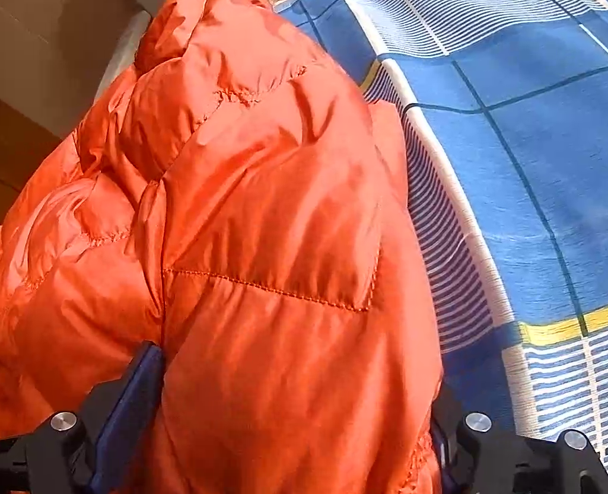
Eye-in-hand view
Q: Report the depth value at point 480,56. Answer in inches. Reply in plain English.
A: Point 480,56 lies at roughly 6.8 inches from the camera.
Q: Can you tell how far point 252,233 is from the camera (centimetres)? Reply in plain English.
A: Seen from the camera, point 252,233 lies at a depth of 9.8 centimetres.
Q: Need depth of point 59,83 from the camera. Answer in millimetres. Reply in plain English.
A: From the viewpoint of this photo, point 59,83 is 1174 millimetres away.
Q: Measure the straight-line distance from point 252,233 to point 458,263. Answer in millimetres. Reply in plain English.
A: Going straight from point 252,233 to point 458,263 covers 79 millimetres.
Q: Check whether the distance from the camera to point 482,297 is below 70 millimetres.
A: no
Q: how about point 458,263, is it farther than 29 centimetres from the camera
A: no
